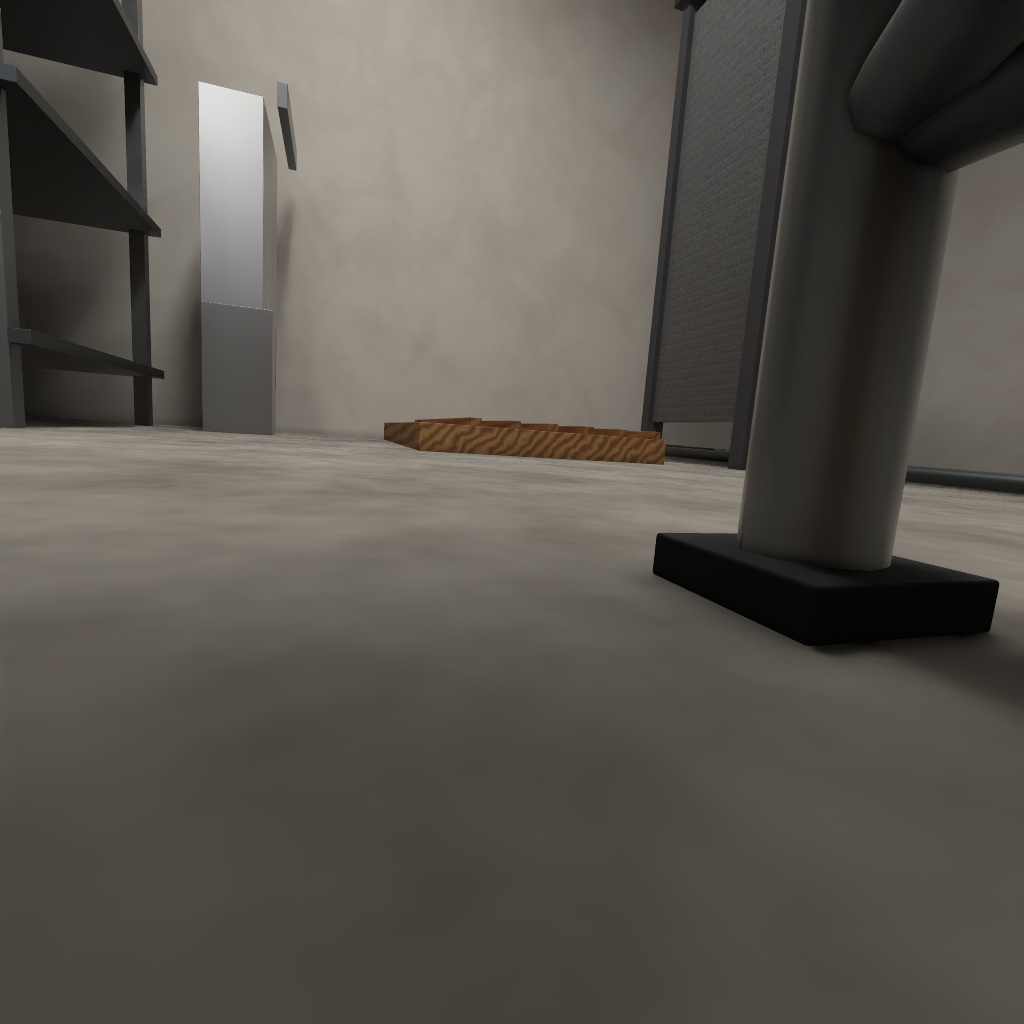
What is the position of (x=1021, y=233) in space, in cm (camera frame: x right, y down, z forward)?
(309.5, -169.2, 323.3)

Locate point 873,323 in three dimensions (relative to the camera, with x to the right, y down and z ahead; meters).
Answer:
(0.154, -0.080, 0.226)

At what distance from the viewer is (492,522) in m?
0.46

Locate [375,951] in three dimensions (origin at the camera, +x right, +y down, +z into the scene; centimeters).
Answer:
(-2.0, 6.3, 7.6)

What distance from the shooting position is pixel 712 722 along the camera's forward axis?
147 millimetres

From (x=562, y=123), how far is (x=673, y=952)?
4263mm

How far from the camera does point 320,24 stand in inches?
116.43

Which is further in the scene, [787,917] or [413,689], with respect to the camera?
[413,689]

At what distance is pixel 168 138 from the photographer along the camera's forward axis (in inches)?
111.19

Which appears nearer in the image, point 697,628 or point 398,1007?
point 398,1007

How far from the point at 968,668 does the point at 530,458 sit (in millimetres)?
1698

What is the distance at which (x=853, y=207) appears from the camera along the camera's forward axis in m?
0.23

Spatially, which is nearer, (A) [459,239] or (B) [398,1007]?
(B) [398,1007]

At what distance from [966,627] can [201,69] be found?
3.98 m

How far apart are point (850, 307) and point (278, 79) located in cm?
383.0

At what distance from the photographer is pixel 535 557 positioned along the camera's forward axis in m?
0.33

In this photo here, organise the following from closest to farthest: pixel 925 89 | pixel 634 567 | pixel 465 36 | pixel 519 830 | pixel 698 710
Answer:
pixel 519 830 → pixel 698 710 → pixel 925 89 → pixel 634 567 → pixel 465 36

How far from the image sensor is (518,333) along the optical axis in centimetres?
357.9

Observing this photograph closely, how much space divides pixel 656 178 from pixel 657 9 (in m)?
1.02

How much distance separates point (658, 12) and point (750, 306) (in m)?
2.85

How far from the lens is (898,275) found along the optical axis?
0.22 metres

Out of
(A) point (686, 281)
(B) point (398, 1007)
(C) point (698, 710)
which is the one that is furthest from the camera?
(A) point (686, 281)

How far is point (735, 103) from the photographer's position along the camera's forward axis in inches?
90.38
